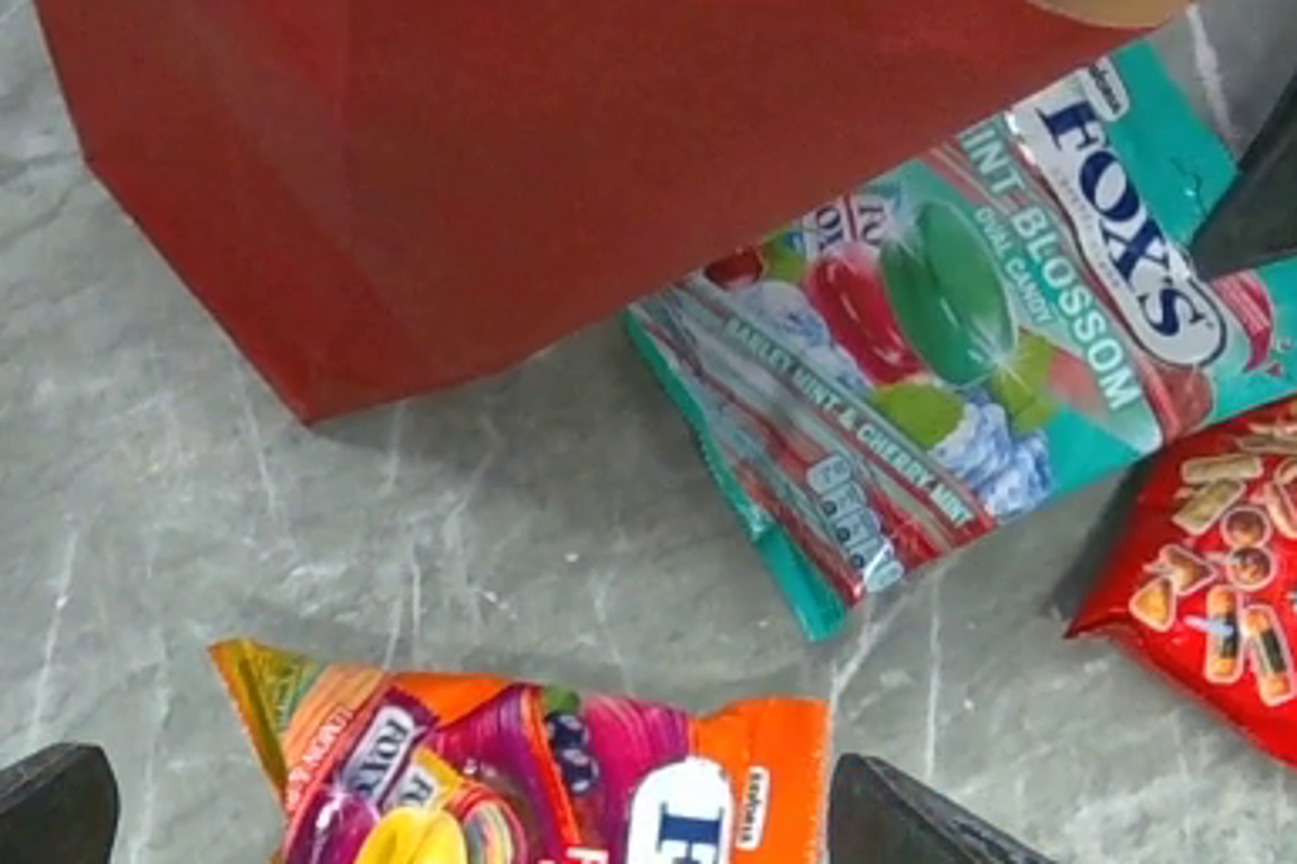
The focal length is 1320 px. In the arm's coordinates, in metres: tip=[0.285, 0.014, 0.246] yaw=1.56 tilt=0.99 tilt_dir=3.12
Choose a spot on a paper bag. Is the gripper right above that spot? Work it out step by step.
Paper bag: at (428, 82)
Spot straight below the gripper: (523, 791)
Gap right in the picture ≈ -0.015 m
Gap up in the picture ≈ 0.105 m
Picture right, in the arm's axes = (cos(yaw), sin(yaw)) = (cos(1.56), sin(1.56)) = (0.011, 1.000)
Picture up, in the arm's axes = (-sin(yaw), cos(yaw)) = (-1.000, 0.011)
Move = gap right × picture right + gap up × picture up = -0.015 × (0.011, 1.000) + 0.105 × (-1.000, 0.011) = (-0.105, -0.014) m
New position = tip + move = (0.285, 0.014) + (-0.105, -0.014) = (0.180, 0.000) m
Distance to move = √((-0.105)² + (-0.014)²) = 0.106 m
Lined up (within 0.02 m)? 0.106 ≥ 0.02, so no
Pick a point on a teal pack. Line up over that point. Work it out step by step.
Teal pack: at (979, 331)
Spot straight below the gripper: (523, 791)
Gap right in the picture ≈ 0.128 m
Gap up in the picture ≈ 0.128 m
Picture right, in the arm's axes = (cos(yaw), sin(yaw)) = (cos(1.56), sin(1.56)) = (0.011, 1.000)
Picture up, in the arm's axes = (-sin(yaw), cos(yaw)) = (-1.000, 0.011)
Move = gap right × picture right + gap up × picture up = 0.128 × (0.011, 1.000) + 0.128 × (-1.000, 0.011) = (-0.127, 0.129) m
New position = tip + move = (0.285, 0.014) + (-0.127, 0.129) = (0.158, 0.143) m
Distance to move = √((-0.127)² + 0.129²) = 0.181 m
Lined up before the move (within 0.02 m)? 0.181 ≥ 0.02, so no
